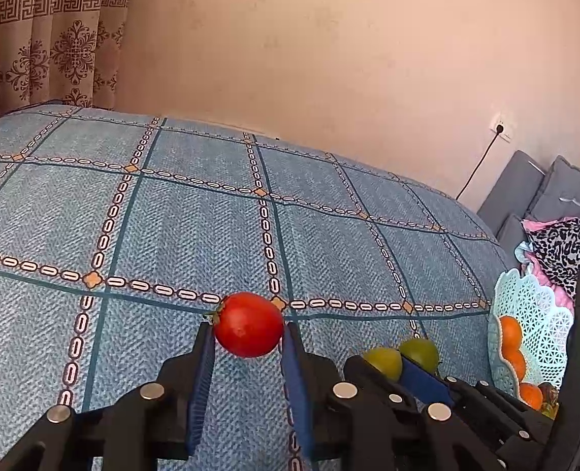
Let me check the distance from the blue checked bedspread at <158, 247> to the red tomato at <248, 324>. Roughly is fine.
~5 inches.
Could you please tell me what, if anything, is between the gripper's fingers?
A round red fruit that looks like a tomato is between the gripper's fingers.
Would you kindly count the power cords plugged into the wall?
Just one
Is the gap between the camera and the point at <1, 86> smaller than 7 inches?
No.
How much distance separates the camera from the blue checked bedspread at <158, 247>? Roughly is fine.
~8 inches.
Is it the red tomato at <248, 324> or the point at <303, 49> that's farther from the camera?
The point at <303, 49>.
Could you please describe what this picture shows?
A black two-fingered gripper is at a round red fruit above a blue checked cloth, with greenish fruits and a pale basket of orange fruits to the right and a plain wall behind.
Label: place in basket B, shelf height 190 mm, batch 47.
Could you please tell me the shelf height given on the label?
190 mm
